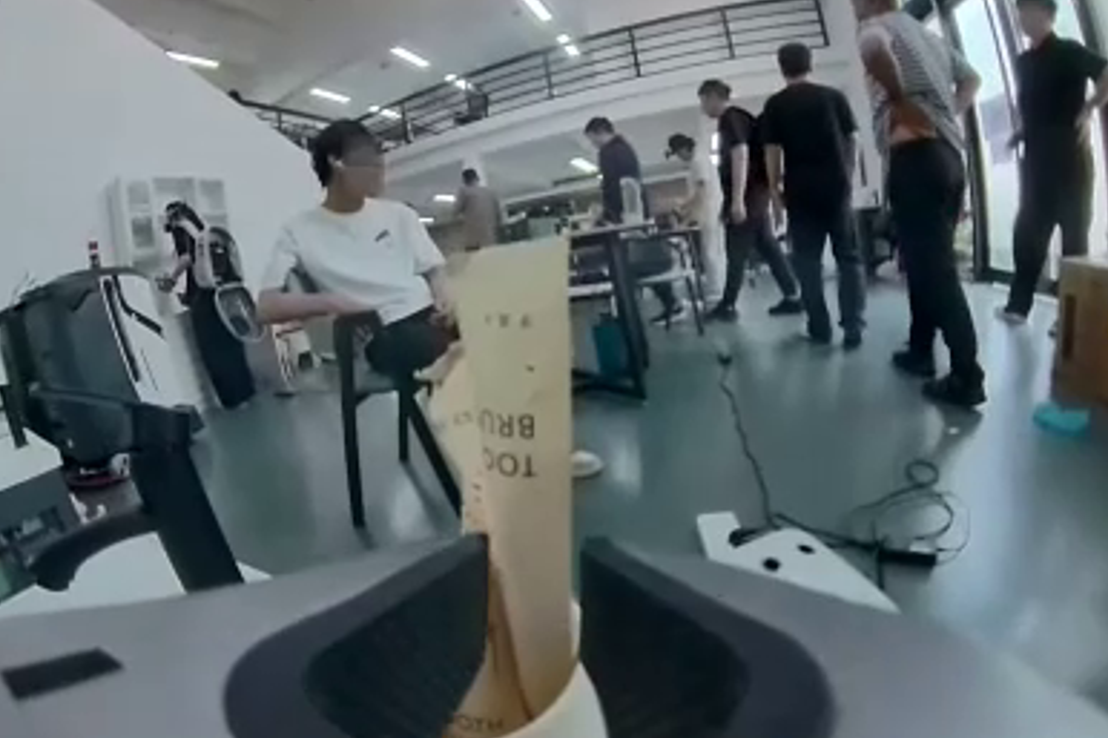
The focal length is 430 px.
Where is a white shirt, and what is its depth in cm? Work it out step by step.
Location: (371, 257)
Opposite edges: (283, 232), (426, 273)
Apparent span = √((426 − 283)² + (273 − 232)²) = 149 px
Physical span ≈ 47.2 cm
Depth = focal length × physical span / apparent span = 430 × 47.2 / 149 = 136.2 cm
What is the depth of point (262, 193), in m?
3.87
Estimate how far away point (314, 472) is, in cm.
164.8
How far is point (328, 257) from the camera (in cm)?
121.4
